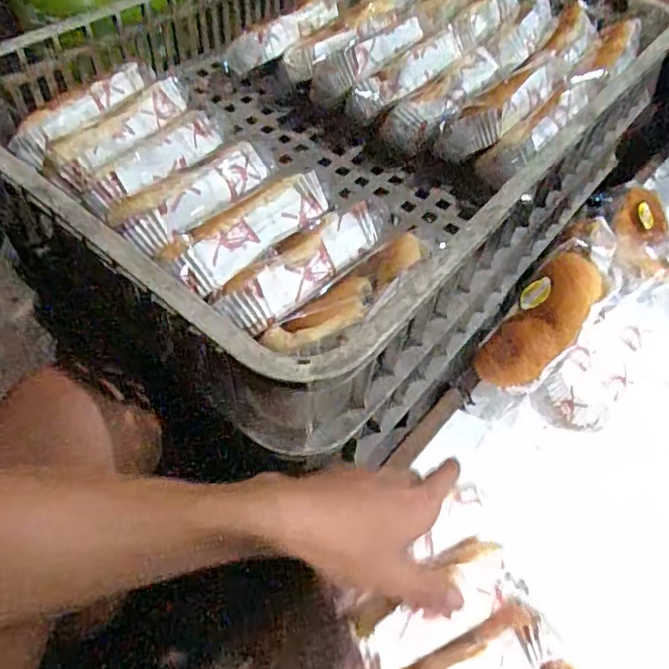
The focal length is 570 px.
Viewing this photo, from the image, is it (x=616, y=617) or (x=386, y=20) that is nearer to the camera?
(x=616, y=617)

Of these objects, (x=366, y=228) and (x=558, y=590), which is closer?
(x=366, y=228)

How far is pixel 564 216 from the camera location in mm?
598

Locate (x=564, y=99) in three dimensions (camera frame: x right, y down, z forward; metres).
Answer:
(0.201, -0.206, 0.486)

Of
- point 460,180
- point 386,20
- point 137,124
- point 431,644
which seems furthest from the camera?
point 386,20

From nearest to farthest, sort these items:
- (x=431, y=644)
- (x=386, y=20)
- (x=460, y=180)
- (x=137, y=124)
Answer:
(x=431, y=644)
(x=137, y=124)
(x=460, y=180)
(x=386, y=20)

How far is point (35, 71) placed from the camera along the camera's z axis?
0.48 metres

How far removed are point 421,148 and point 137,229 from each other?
257 mm

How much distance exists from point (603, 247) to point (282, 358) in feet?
1.47

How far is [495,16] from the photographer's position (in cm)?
57.2

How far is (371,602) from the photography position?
14.98 inches

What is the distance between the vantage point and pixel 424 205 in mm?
498

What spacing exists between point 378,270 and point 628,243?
390 millimetres

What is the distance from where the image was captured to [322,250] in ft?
1.22

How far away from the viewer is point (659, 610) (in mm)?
478

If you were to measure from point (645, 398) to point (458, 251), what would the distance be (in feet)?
1.01

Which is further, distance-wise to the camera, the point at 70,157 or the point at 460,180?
the point at 460,180

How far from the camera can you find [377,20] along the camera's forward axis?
536 mm

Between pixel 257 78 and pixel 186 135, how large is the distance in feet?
0.57

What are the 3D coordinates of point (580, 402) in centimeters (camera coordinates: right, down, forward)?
(22.6, 6.1, 53.2)

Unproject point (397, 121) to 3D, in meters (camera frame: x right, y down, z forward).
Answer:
(0.056, -0.189, 0.495)

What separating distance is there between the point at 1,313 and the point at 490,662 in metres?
0.43

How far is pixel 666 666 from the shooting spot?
0.46m
